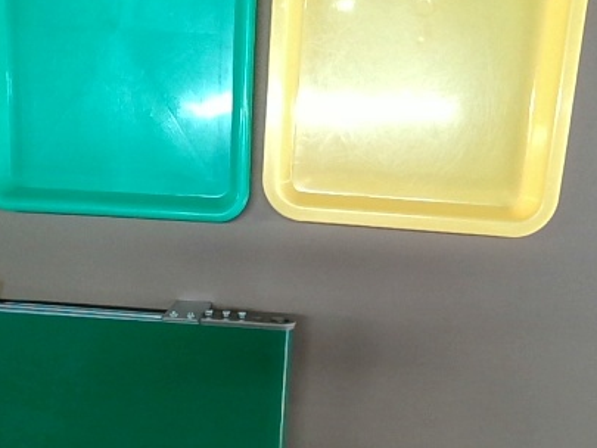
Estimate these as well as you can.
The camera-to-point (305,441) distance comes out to 56.7 cm.
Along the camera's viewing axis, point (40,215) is 55.6 cm out.
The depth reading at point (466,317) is 54.5 cm.
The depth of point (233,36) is 52.7 cm.
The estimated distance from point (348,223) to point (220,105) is 16.1 cm.
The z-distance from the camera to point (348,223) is 52.3 cm.
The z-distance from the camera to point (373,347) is 55.3 cm.
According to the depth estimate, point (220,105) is 53.6 cm from the camera.
